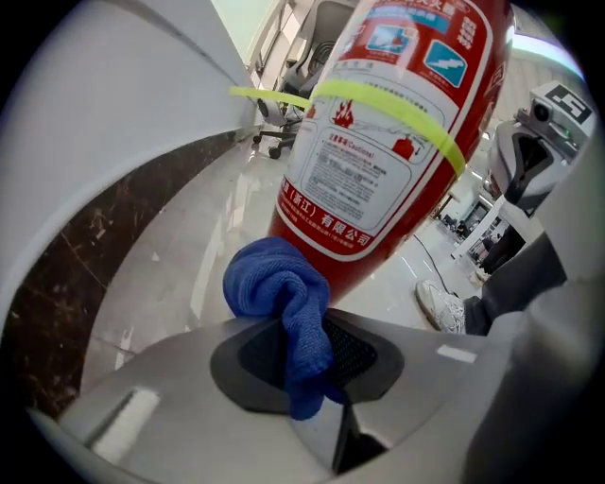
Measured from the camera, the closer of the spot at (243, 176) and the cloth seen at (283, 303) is the cloth seen at (283, 303).
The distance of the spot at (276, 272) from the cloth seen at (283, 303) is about 2.3 centimetres.
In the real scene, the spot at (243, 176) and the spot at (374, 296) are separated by 47.3 centimetres, point to point.
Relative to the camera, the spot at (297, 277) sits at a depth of 9.5 centimetres.
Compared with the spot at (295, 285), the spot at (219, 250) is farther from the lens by 10.2 centimetres.
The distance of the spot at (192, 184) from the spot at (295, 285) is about 36.2 centimetres.
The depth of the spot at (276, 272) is 9.6 centimetres.
